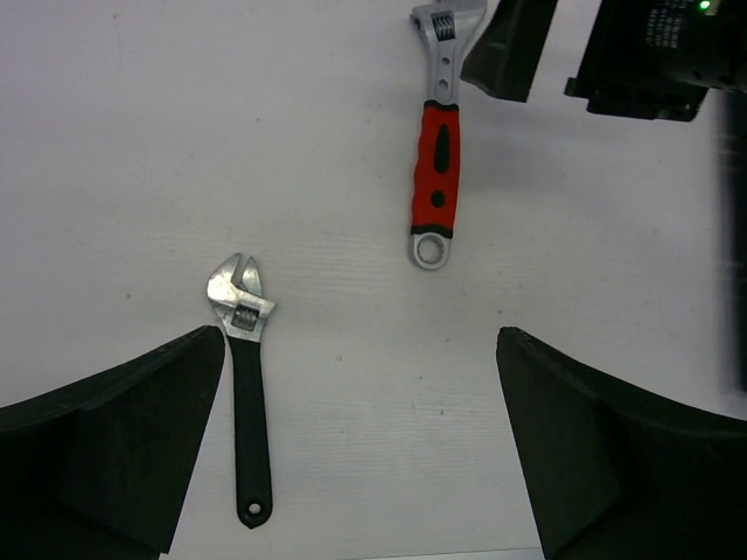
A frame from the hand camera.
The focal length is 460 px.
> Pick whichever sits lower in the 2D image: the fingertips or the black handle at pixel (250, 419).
The black handle at pixel (250, 419) is lower in the 2D image.
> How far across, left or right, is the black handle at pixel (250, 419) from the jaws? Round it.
About 8 cm to the left.
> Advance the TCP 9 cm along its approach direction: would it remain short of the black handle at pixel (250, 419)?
no
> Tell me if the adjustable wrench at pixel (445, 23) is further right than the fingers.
yes
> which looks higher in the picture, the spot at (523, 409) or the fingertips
The fingertips are higher in the picture.
